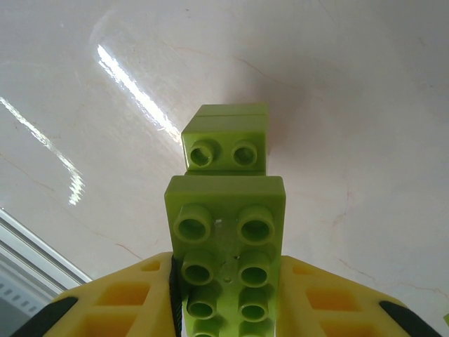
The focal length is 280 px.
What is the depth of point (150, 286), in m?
0.070
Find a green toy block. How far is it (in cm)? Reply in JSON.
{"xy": [226, 217], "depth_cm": 7.4}
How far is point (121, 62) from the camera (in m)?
0.170
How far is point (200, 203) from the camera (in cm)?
7.4
